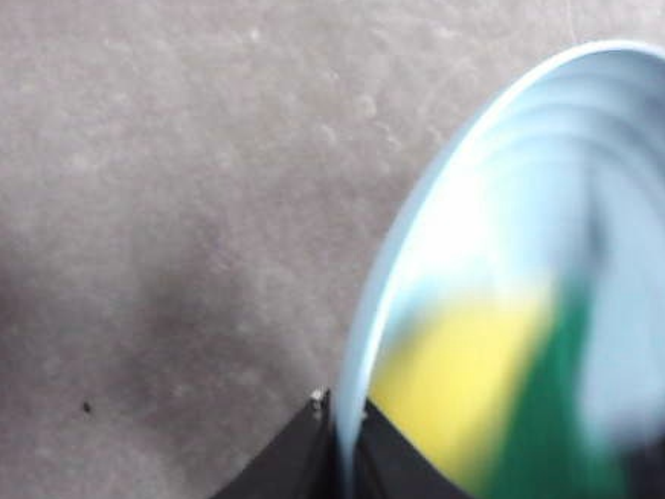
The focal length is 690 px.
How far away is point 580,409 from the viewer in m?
0.188

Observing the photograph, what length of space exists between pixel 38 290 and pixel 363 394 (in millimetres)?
192

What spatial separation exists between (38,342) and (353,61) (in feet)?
0.797

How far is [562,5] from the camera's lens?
1.789ft

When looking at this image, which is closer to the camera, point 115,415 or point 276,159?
point 115,415

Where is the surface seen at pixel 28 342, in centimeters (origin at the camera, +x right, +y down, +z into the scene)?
(-11.2, 3.4, 25.7)

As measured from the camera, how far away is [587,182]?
0.193m

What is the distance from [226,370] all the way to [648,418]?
0.161 metres

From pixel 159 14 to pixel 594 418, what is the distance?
11.35 inches

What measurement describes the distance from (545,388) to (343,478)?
0.086 m

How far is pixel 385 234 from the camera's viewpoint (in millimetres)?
360

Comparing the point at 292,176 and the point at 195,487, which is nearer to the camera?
the point at 195,487

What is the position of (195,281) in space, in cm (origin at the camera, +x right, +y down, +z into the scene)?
(-5.9, 1.4, 29.8)

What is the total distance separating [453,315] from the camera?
0.544 feet

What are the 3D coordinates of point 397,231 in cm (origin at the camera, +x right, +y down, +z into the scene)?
(1.3, -0.4, 14.3)

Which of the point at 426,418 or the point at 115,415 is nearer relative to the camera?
the point at 426,418

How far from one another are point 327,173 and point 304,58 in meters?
0.076

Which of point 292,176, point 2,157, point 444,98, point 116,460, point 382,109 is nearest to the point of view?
point 116,460

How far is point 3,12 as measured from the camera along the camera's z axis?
1.053 feet

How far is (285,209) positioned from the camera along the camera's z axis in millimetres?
339

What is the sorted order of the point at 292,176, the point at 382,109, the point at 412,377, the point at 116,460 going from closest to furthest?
the point at 412,377 < the point at 116,460 < the point at 292,176 < the point at 382,109

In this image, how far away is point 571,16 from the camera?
54.4 cm

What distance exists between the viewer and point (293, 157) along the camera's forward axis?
357 mm
